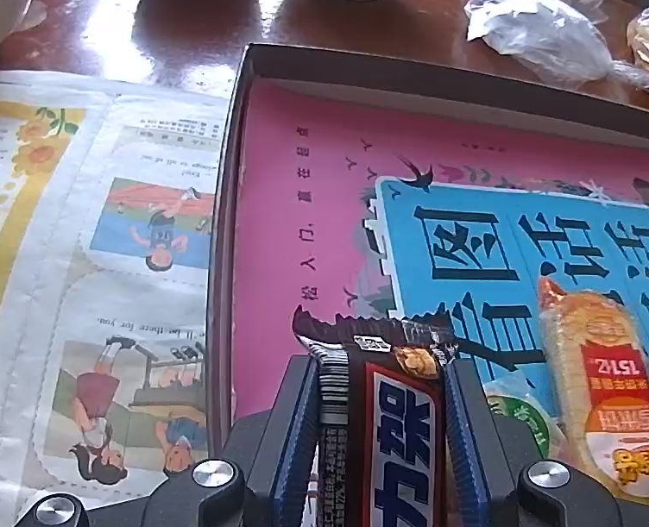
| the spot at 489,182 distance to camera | 23.8 centimeters. |
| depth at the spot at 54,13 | 30.0 centimeters. |
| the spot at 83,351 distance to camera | 16.2 centimeters. |
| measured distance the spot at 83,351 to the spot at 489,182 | 18.6 centimeters. |
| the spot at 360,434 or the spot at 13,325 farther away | The spot at 13,325. |
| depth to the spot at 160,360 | 16.7 centimeters. |
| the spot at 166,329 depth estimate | 17.5 centimeters. |
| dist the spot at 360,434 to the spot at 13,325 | 12.7 centimeters. |
